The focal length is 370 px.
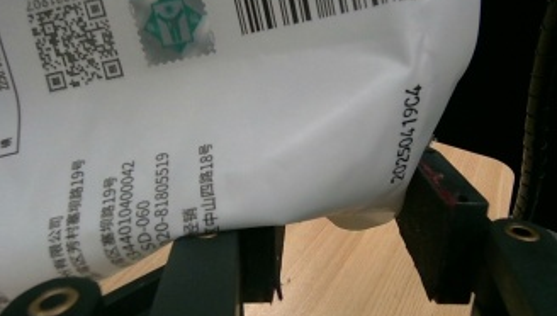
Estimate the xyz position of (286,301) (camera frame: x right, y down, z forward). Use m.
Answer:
(0.005, 0.084, 0.217)

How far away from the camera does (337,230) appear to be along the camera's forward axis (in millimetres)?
267

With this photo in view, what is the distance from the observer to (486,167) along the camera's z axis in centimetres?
33.5

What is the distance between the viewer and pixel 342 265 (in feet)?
0.785

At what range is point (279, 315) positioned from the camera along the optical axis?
0.210m

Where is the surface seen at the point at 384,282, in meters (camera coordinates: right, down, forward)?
(0.067, 0.078, 0.228)

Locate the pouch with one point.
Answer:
[226,118]

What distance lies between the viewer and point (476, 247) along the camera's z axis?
2.71 inches

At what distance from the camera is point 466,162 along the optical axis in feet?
1.123

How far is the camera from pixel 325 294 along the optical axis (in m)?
0.221

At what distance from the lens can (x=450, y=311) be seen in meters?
0.210
